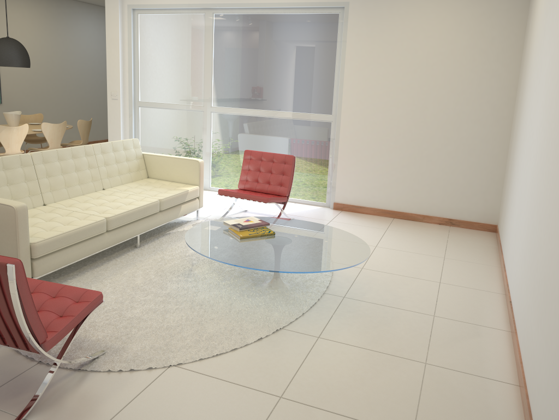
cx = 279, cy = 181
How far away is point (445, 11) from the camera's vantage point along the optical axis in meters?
5.72

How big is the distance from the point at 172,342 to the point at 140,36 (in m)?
5.58

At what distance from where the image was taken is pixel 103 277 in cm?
403

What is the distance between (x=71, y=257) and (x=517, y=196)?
3798 millimetres

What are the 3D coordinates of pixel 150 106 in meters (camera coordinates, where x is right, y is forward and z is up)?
(-2.01, 7.53, 1.17)

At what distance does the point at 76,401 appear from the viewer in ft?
8.23

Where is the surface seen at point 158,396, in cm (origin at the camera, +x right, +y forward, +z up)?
(-65, 258, -115)

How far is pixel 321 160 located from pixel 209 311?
11.6 feet

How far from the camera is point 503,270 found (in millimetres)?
4481

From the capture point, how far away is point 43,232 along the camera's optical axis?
12.3ft

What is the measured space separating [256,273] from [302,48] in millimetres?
3460

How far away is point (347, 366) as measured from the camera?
9.66 feet

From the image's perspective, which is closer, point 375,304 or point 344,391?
point 344,391

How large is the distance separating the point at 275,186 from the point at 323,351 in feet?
9.80

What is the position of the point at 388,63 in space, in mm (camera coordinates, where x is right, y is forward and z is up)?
(1371, 6052, 1478)

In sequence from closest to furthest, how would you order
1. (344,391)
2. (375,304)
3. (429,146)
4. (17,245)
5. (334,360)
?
(344,391) < (334,360) < (17,245) < (375,304) < (429,146)

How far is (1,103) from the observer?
9.08 m

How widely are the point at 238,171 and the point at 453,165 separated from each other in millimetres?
2999

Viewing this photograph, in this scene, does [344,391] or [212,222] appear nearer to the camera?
[344,391]

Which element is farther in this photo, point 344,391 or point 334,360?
point 334,360

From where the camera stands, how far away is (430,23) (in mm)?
5798

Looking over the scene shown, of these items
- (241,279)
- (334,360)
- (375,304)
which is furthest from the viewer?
(241,279)

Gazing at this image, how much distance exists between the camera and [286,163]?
231 inches
